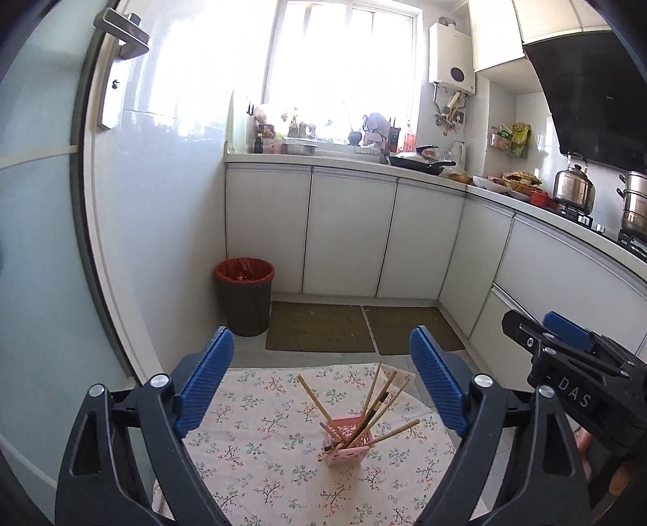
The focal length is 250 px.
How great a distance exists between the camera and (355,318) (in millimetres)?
1288

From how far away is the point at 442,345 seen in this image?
43.96 inches

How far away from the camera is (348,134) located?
1.535 meters

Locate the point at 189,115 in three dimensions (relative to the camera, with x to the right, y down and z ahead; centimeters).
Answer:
(-40.9, -45.5, 57.7)

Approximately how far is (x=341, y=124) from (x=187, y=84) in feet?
3.993

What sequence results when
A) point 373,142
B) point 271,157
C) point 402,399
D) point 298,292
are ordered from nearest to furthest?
point 402,399
point 271,157
point 298,292
point 373,142

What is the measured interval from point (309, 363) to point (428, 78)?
193.2 centimetres

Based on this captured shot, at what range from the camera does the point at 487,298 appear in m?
0.935

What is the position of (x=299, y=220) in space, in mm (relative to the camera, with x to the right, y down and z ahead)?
(-111, -206, 1141)

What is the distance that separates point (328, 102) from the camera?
147.0 centimetres

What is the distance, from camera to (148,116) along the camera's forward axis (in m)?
0.383

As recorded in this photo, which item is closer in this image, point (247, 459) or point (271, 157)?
point (247, 459)

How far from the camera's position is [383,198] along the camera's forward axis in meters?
1.115

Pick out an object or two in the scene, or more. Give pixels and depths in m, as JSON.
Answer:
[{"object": "floral-clothed table", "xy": [259, 457], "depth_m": 0.373}, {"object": "small pink slotted plastic basket", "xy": [350, 443], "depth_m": 0.375}]

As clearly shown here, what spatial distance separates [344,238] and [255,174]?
511 millimetres

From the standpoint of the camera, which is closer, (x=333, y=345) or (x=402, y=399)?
(x=402, y=399)

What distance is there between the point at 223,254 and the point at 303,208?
44.9cm

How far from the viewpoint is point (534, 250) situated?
664 mm
